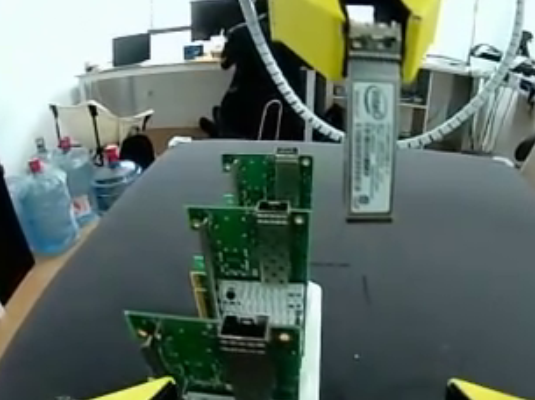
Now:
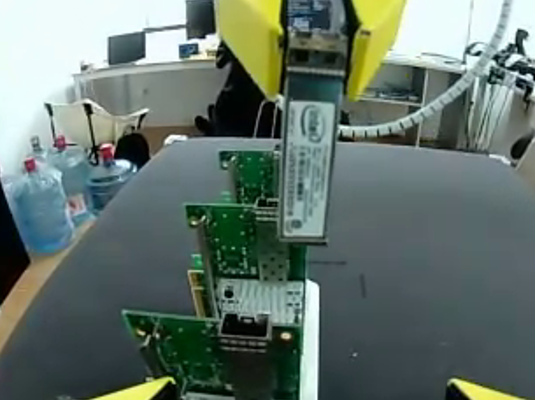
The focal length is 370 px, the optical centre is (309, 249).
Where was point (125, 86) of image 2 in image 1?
[130, 88]
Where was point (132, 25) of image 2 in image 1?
[135, 27]
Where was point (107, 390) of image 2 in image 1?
[108, 390]
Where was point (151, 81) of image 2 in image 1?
[156, 83]
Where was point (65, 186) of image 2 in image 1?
[70, 187]
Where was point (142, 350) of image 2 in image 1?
[144, 350]
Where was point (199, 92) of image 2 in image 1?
[203, 93]
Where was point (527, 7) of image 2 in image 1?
[533, 10]
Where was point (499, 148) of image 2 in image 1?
[503, 150]
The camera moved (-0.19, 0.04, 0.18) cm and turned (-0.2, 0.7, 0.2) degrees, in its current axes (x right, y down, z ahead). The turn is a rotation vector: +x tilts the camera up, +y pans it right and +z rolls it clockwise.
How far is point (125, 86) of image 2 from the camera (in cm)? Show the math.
Same point in image 1: (130, 88)
Lens distortion: too large to triangulate
Depth by eye ~ 274.3 cm
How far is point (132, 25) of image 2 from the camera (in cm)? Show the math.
Same point in image 1: (135, 27)
Lens distortion: too large to triangulate
Depth by eye ~ 248.0 cm
